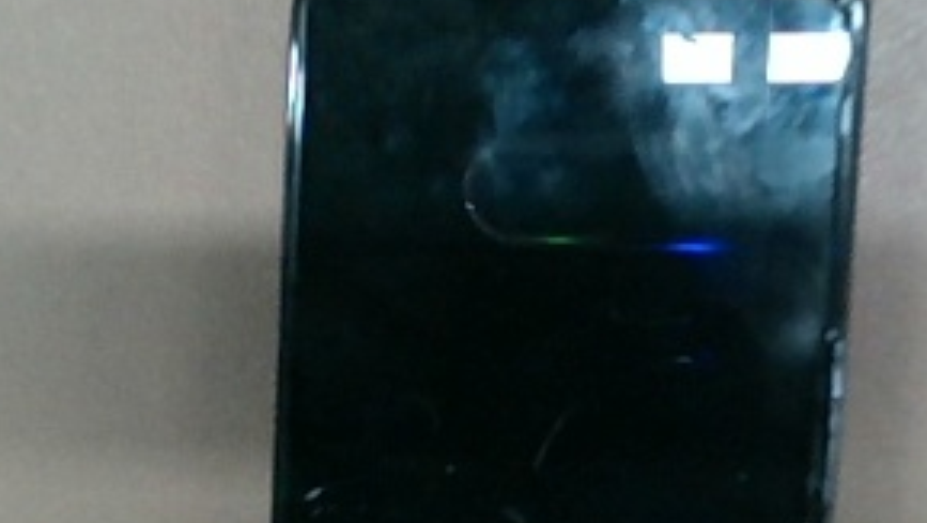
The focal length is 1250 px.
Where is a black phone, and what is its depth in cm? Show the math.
Pixel: (575, 178)
Endpoints: (273, 489), (824, 511)
Span in pixels = √((824 - 273)² + (511 - 489)²) = 551 px
Actual span ≈ 6.4 cm
Depth = focal length · actual span / span in pixels = 1250 · 6.4 / 551 = 14.5 cm
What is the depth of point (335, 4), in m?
0.140
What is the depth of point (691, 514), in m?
0.141
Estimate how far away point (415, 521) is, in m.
0.144
